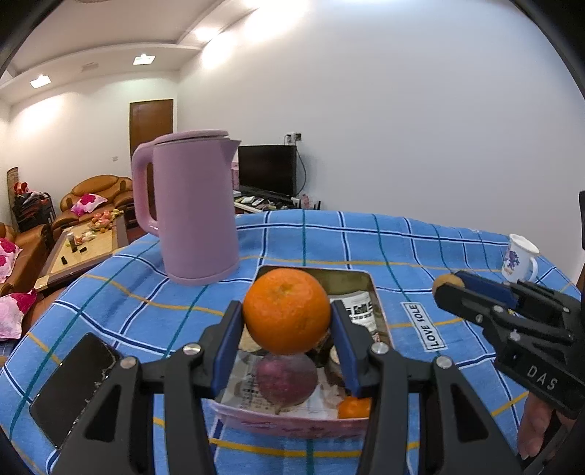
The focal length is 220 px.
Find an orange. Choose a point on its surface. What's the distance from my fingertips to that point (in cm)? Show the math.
Where the fingertips would meet: at (285, 308), depth ~ 13.1 cm
Orange: at (287, 312), depth ~ 10.0 cm
Ahead = object depth - fingertip depth = 10.0 - 13.1 = -3.1 cm
Right of the fingertips ~ 0.1 cm
Down from the fingertips ~ -0.6 cm
Straight-line distance = sqrt(ahead**2 + right**2 + down**2) = sqrt((-3.1)**2 + 0.1**2 + (-0.6)**2) = 3.2 cm
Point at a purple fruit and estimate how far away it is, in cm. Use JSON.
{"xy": [287, 380], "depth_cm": 14.8}
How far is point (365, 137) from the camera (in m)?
1.376
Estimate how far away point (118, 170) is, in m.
2.996
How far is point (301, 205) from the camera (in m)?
1.732
